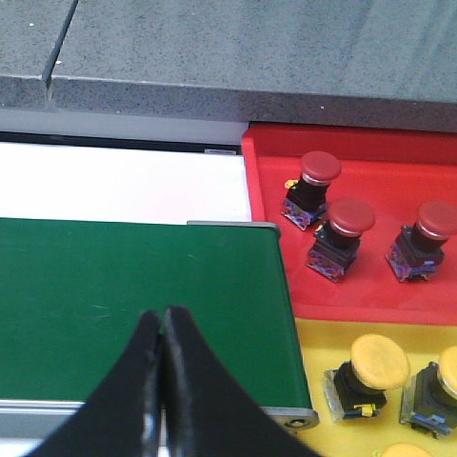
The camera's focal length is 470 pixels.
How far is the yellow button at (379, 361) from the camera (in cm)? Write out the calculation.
Physical span ≈ 3.5 cm
Edge pixels: (374, 335), (385, 389)
Span in pixels = √((385 − 374)² + (389 − 335)²) = 55 px
Depth = focal length × physical span ÷ span in pixels = 470 × 3.5 ÷ 55 = 29.9 cm
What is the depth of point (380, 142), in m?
0.529
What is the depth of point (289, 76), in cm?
50.1
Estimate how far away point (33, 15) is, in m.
0.570
